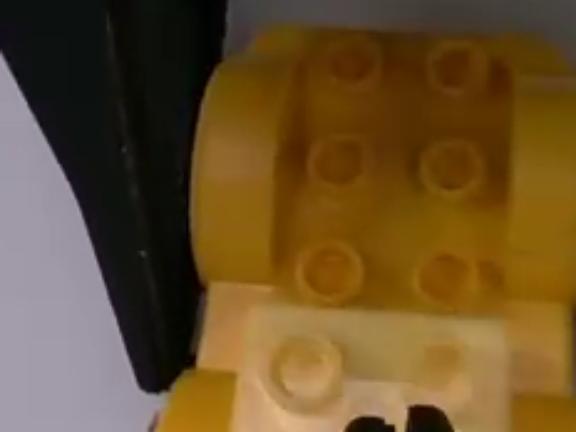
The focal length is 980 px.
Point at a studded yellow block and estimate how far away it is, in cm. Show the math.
Location: (398, 187)
Endpoints: (196, 360), (574, 355)
Size in the image = sqrt((574 - 196)**2 + (360 - 355)**2) = 378 px
Actual size ~ 5.0 cm
Distance from the camera = focal length * actual size / size in the image = 980 * 5.0 / 378 = 13.0 cm
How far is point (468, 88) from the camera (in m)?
0.141
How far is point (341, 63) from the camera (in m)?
0.144
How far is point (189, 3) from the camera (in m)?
0.139
